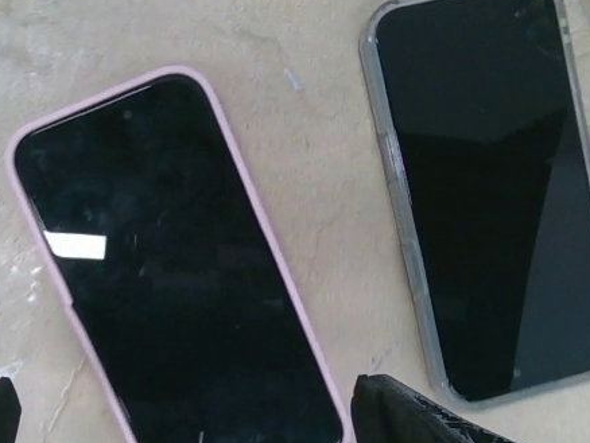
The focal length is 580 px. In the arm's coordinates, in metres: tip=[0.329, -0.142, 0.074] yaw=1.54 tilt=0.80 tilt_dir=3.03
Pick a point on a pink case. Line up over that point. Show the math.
Pink case: pixel (175, 292)
Going straight down, the gripper lands at: (181, 358)
Error right in the picture ≈ -0.003 m
Error up in the picture ≈ 0.023 m
Picture right, in the arm's axes = (cos(yaw), sin(yaw)) = (cos(1.54), sin(1.54)) = (0.031, 1.000)
Picture up, in the arm's axes = (-sin(yaw), cos(yaw)) = (-1.000, 0.031)
Move = error right × picture right + error up × picture up = -0.003 × (0.031, 1.000) + 0.023 × (-1.000, 0.031) = (-0.023, -0.002) m
Goal = tip + move = (0.329, -0.142) + (-0.023, -0.002) = (0.306, -0.144) m
Length of the move = √((-0.023)² + (-0.002)²) = 0.023 m
Lined up before the move (within 0.02 m)? 0.023 ≥ 0.02, so no
